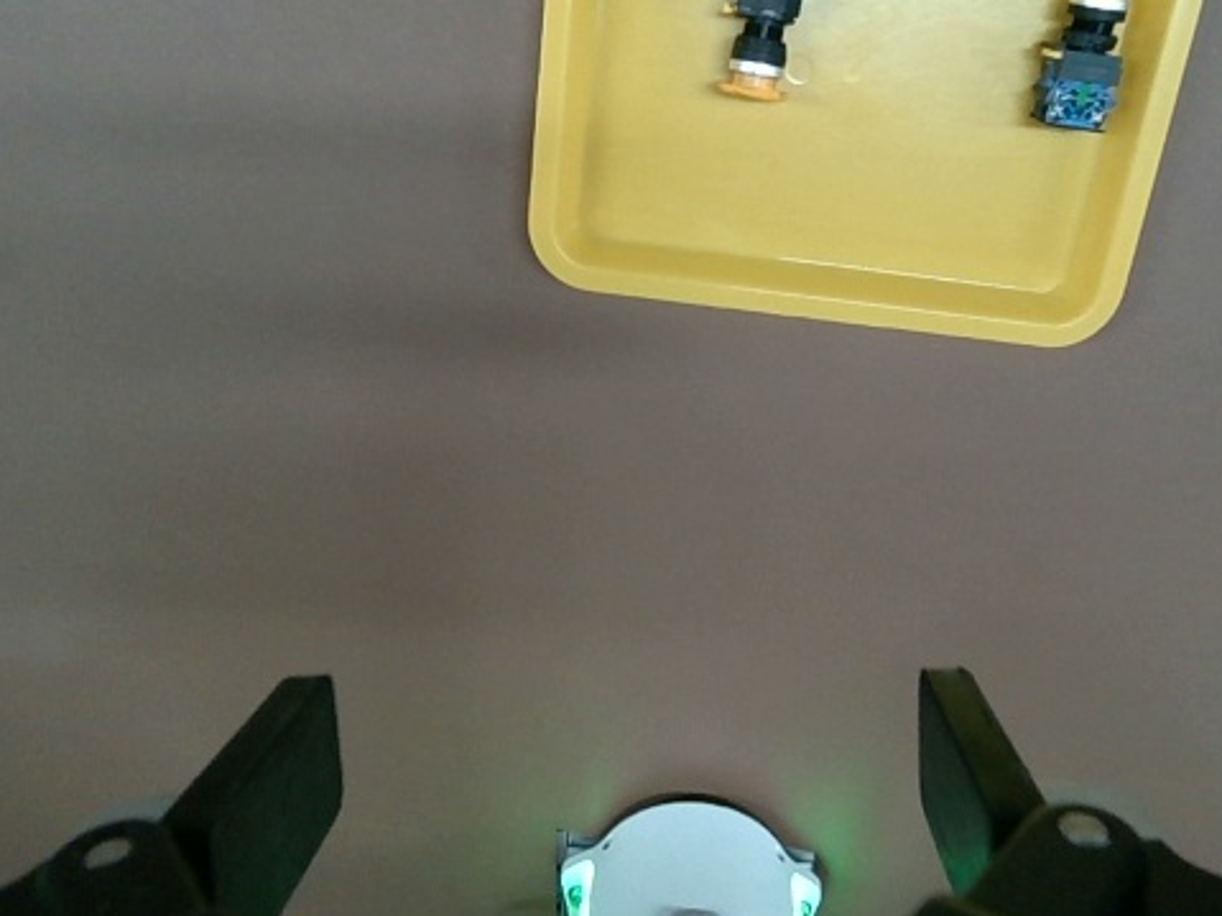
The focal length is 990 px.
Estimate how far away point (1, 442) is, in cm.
61.6
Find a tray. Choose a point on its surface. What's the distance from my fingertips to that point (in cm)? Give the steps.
Where the fingertips would meet: pixel (629, 690), depth ≈ 16.4 cm
Tray: pixel (639, 225), depth ≈ 56.8 cm
Forward = object depth - fingertip depth = 56.8 - 16.4 = 40.4 cm
Right of the fingertips ≈ -2.1 cm
Down from the fingertips ≈ -12.0 cm
Total distance = √(forward² + right² + down²) = √(40.4² + (-2.1)² + (-12.0)²) = 42.2 cm
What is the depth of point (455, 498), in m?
0.621
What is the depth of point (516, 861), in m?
0.710
